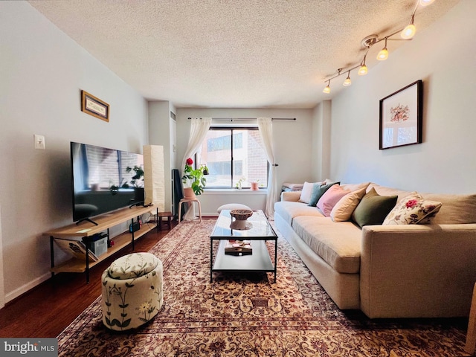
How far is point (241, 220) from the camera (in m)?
2.128
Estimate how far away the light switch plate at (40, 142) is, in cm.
167.7
